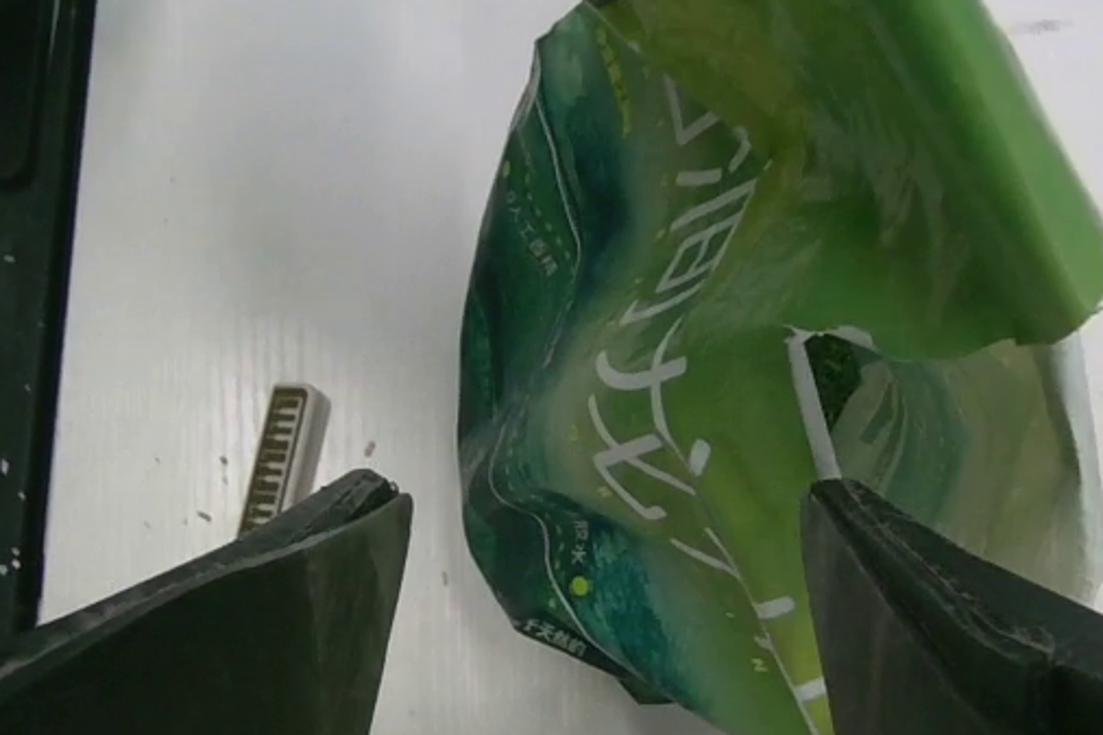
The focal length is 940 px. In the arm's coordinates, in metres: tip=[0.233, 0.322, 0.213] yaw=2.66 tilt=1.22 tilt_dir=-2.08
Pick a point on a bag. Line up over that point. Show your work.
Bag: at (722, 454)
Where the gripper would land: (573, 578)
Offset right in the picture ≈ 0.021 m
Offset up in the picture ≈ 0.011 m
Picture right, in the arm's axes = (cos(yaw), sin(yaw)) = (cos(2.66), sin(2.66)) = (-0.886, 0.463)
Picture up, in the arm's axes = (-sin(yaw), cos(yaw)) = (-0.463, -0.886)
Move = offset right × picture right + offset up × picture up = 0.021 × (-0.886, 0.463) + 0.011 × (-0.463, -0.886) = (-0.024, 0.000) m
Goal = tip + move = (0.233, 0.322) + (-0.024, 0.000) = (0.209, 0.322) m
Distance to move = √((-0.024)² + 0.000²) = 0.024 m
Lined up already (within 0.02 m)? 0.024 ≥ 0.02, so no
